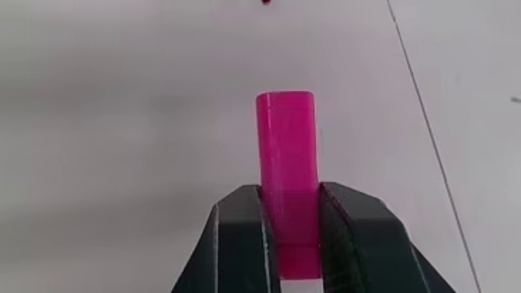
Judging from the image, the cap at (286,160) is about 3.3 cm long.
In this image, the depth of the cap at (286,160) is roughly 9.8 cm.
